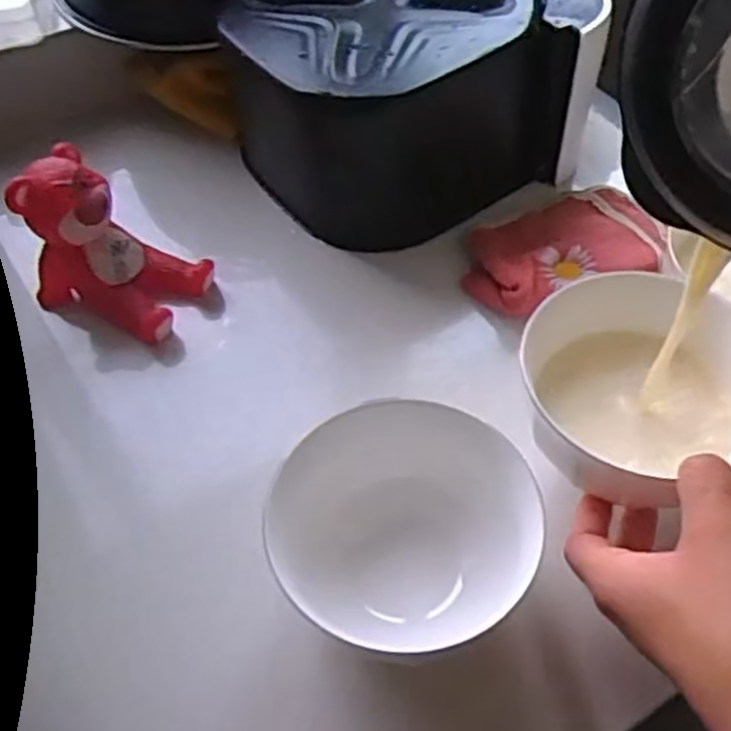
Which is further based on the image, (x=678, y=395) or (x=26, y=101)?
(x=26, y=101)

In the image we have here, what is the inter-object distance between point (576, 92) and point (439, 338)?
19.7 cm

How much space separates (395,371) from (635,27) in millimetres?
271

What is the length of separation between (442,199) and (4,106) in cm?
35.5

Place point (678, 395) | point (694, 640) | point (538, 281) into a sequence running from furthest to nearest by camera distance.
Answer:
point (538, 281) → point (678, 395) → point (694, 640)

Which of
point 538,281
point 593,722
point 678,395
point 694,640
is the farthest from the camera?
point 538,281

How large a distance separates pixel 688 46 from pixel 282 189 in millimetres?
367

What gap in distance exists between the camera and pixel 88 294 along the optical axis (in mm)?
508

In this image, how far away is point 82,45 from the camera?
62.2 cm

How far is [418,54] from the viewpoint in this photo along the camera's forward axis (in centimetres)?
47.7

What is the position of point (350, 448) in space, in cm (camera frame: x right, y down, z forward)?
(-0.7, 3.9, 37.4)

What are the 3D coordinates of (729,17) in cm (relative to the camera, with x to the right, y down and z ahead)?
(11.0, -10.5, 23.3)

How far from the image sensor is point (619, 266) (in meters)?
0.501

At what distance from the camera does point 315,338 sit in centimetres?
50.4

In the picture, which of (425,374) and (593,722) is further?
(425,374)

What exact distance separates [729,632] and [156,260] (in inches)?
16.16

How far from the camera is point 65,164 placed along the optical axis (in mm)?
475

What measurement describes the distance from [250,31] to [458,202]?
0.623 feet

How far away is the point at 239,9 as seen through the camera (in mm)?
518

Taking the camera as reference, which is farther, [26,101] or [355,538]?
[26,101]

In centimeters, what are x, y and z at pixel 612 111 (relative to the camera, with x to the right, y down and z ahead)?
(19.9, -20.4, 62.4)

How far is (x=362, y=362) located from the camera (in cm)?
49.9

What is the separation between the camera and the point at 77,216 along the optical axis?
1.560 feet
